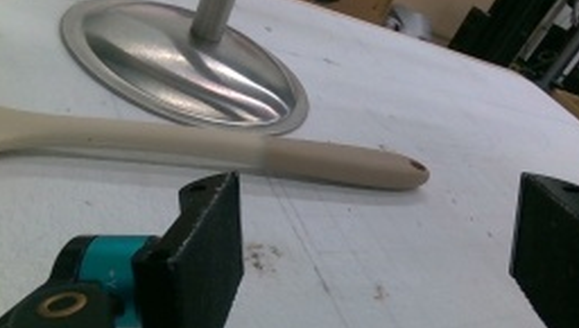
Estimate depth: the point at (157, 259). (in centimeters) 7.1
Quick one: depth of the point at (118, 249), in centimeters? 8.0
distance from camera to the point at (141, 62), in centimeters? 27.4
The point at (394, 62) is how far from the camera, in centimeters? 49.7
